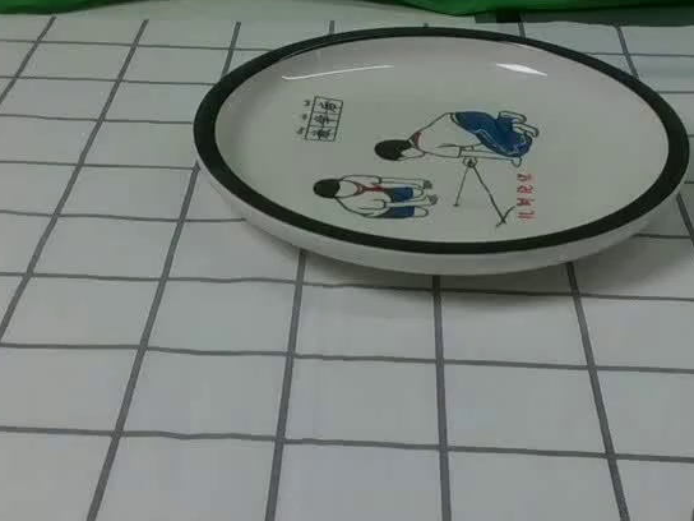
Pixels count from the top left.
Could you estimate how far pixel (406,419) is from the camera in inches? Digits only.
13.3
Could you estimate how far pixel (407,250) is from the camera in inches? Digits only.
14.6
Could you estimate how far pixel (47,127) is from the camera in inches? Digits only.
19.2
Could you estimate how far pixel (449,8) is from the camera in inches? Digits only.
23.6
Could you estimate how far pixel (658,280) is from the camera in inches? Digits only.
15.8
